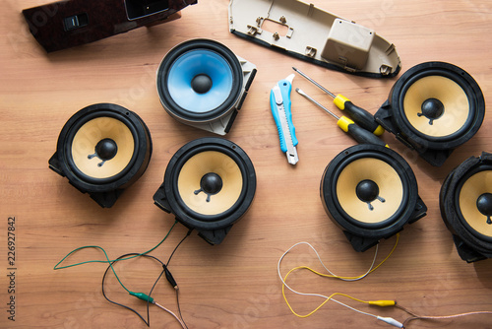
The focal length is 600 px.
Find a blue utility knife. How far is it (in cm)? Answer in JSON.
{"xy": [284, 117], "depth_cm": 99.8}
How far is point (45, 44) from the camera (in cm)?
101.0
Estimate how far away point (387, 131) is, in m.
1.002
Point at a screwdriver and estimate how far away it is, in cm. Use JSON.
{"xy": [350, 109], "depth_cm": 98.7}
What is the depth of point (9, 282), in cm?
97.8
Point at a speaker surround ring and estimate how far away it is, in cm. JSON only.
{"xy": [203, 218], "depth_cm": 91.3}
